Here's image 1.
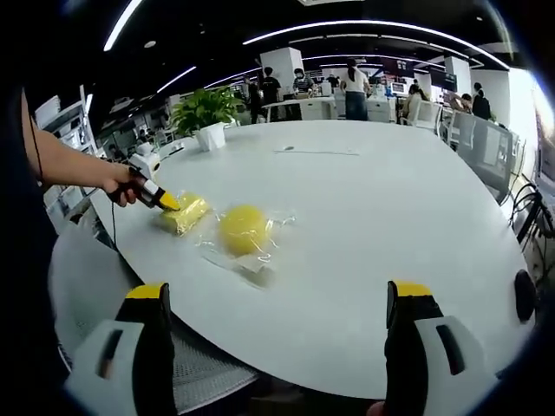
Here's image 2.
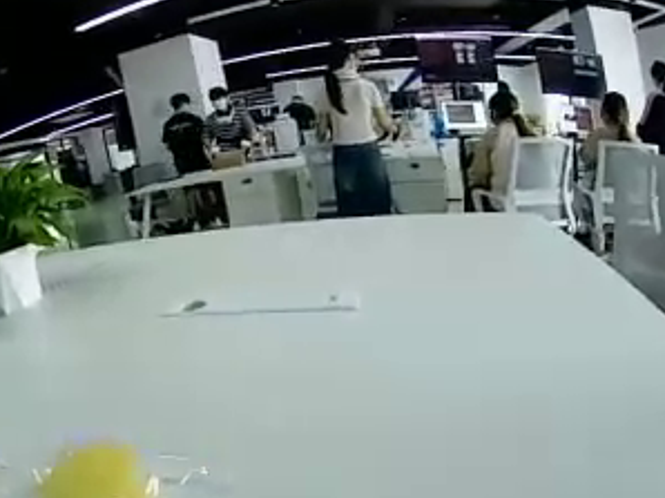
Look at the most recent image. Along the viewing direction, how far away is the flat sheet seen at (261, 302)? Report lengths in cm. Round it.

69

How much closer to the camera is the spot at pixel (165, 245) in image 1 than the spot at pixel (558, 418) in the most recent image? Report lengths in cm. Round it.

5

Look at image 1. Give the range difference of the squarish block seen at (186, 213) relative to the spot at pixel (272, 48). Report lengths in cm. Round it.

-335

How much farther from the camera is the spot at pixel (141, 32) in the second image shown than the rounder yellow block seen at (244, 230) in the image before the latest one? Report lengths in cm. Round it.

439

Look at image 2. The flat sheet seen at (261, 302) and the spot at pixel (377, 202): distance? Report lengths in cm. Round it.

225

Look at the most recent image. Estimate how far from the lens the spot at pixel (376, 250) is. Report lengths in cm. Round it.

93

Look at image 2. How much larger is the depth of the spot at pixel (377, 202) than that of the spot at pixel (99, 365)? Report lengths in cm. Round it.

235

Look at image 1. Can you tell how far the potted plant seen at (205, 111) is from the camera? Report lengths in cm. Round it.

71

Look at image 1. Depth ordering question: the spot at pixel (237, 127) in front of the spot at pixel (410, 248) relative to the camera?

No.

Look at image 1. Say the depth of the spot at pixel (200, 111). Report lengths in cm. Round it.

68

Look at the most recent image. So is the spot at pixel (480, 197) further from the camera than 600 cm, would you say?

No.

